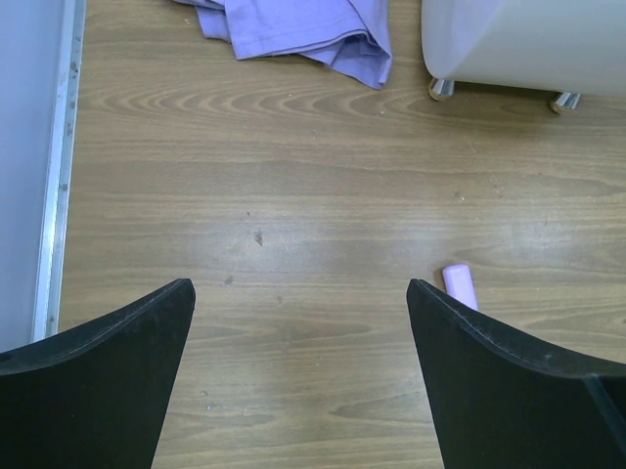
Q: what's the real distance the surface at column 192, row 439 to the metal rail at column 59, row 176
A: approximately 27.2 centimeters
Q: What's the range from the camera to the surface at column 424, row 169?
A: approximately 36.9 centimeters
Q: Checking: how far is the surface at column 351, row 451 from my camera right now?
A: approximately 33.5 centimeters
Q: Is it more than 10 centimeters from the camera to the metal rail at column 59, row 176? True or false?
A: true
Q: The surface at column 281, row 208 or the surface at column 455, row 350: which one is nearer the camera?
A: the surface at column 455, row 350
